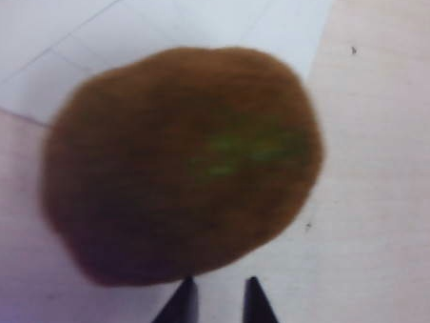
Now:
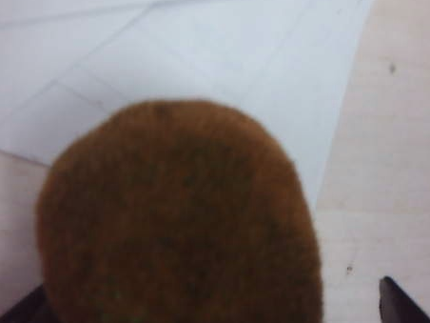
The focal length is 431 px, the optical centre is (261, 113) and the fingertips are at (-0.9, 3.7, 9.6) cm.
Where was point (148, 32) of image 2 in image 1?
[133, 9]
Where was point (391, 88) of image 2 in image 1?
[352, 68]
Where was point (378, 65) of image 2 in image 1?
[340, 47]
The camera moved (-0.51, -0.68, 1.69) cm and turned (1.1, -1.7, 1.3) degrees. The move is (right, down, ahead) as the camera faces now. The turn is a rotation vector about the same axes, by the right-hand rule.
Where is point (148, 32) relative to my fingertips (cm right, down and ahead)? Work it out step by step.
In image 1: (133, 9)
Lens distortion: small
Without the rotation = (133, 9) rotated by (-1.1, 1.7, -1.3) degrees = (145, 21)
Parallax in y = 21 - 32 = -11 px
Pixels from centre = 21 - 113 = -92 px
Depth = (focal length * move down - pixels from centre * move ahead) / parallax = (431 * (-0.68) - (-92) * 1.69) / (-11) = (-293.08 - (-155.48)) / (-11) = -137.6 / (-11) = 12.5 cm
Right of the camera = (x - centre x) * depth / focal length = (148 - 261) * 12.5 / 431 = -3.3 cm
Down from the camera = (y - centre y) * depth / focal length = (32 - 113) * 12.5 / 431 = -2.3 cm
Offset = (right, down, depth) - fingertips = (-3.3, -2.3, 12.5) - (-0.9, 3.7, 9.6) = (-2.4, -6.0, 2.9) cm
Between the fingers? no
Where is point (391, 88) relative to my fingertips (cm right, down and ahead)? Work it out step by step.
In image 1: (352, 68)
Lens distortion: small
Without the rotation = (352, 68) rotated by (-1.1, 1.7, -1.3) degrees = (364, 74)
Parallax in x = 364 - 391 = -27 px
Pixels from centre = 364 - 261 = 103 px
Depth = (focal length * move right - pixels from centre * move ahead) / parallax = (431 * (-0.51) - 103 * 1.69) / (-27) = (-219.81 - 174.07) / (-27) = -393.88 / (-27) = 14.6 cm
Right of the camera = (x - centre x) * depth / focal length = (391 - 261) * 14.6 / 431 = 4.4 cm
Down from the camera = (y - centre y) * depth / focal length = (88 - 113) * 14.6 / 431 = -0.8 cm
Offset = (right, down, depth) - fingertips = (4.4, -0.8, 14.6) - (-0.9, 3.7, 9.6) = (5.3, -4.5, 5.0) cm
Between the fingers? no
